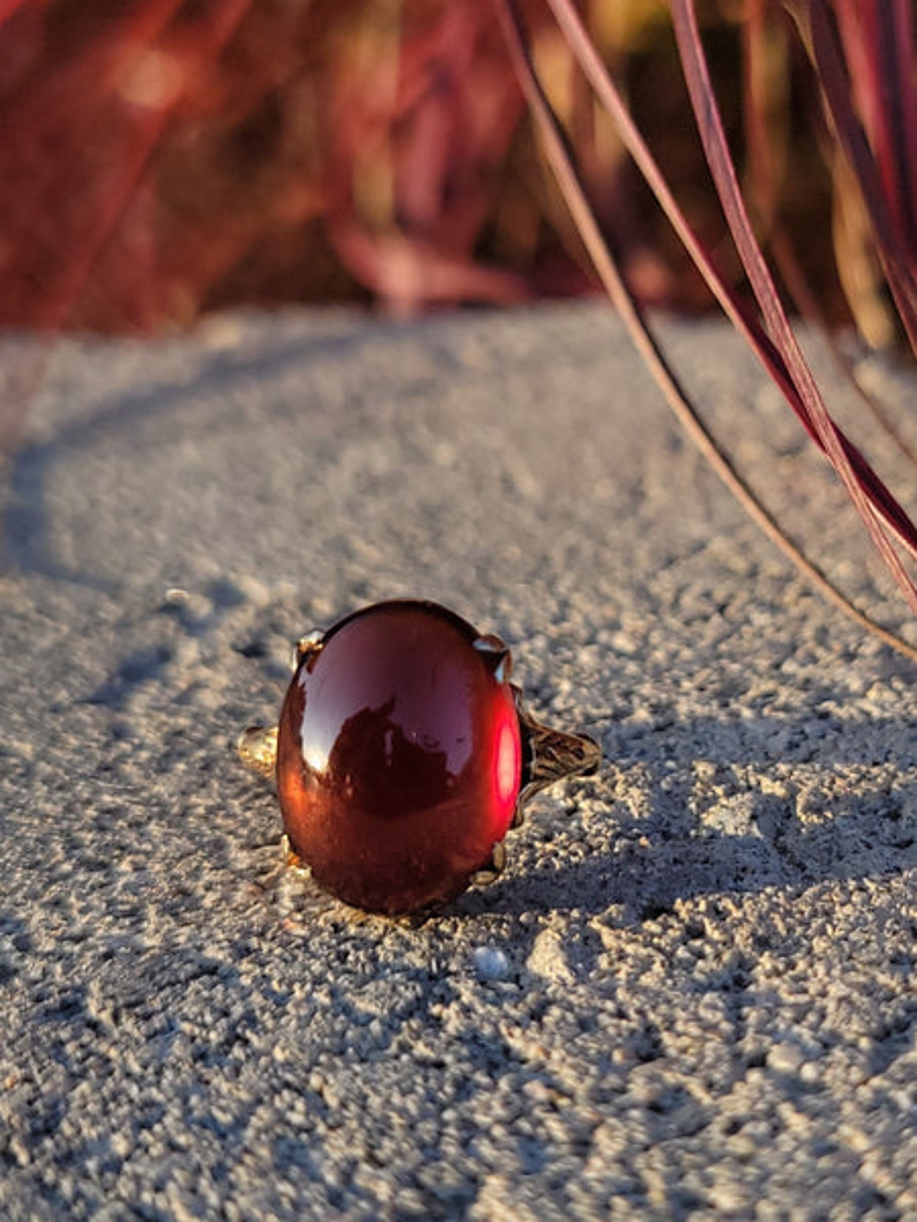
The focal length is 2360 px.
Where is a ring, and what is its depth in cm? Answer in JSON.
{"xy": [406, 754], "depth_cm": 12.2}
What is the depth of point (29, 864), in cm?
13.8
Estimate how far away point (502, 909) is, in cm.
13.1
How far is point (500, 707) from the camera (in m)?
0.12
